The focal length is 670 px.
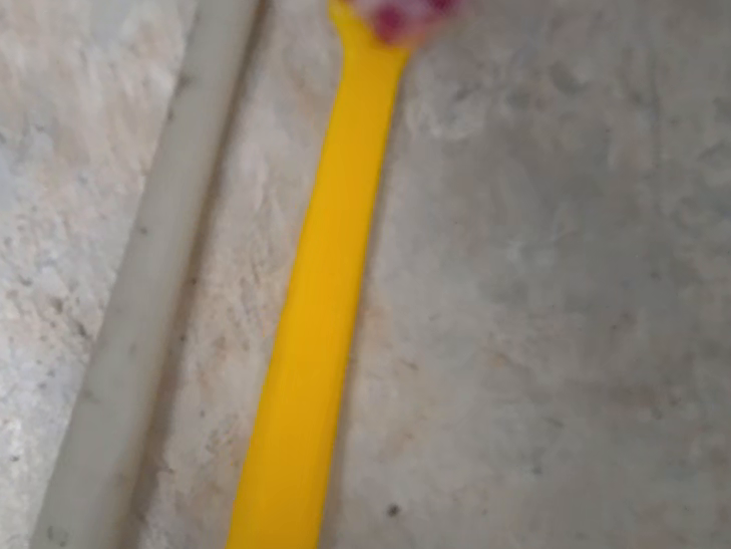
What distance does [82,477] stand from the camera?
79mm

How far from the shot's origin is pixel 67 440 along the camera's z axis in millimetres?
80

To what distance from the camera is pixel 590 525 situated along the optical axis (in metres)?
0.101

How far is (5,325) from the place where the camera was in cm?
8.0

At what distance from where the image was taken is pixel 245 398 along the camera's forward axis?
3.49 inches

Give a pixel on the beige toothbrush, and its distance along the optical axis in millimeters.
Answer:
[154, 279], 79 millimeters

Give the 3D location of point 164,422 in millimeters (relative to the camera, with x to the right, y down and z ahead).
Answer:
(-27, 19, 87)

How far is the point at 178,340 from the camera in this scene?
86 mm

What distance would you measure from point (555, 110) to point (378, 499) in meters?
0.052

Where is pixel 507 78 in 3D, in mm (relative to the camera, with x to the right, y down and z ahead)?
(16, -22, 91)

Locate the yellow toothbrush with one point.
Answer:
(310, 319)

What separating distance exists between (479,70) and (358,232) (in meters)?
0.024

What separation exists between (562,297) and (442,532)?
3.4 centimetres

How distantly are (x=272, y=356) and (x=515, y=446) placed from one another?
0.036m

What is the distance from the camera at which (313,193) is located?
3.27 inches

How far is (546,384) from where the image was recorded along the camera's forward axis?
0.097 m
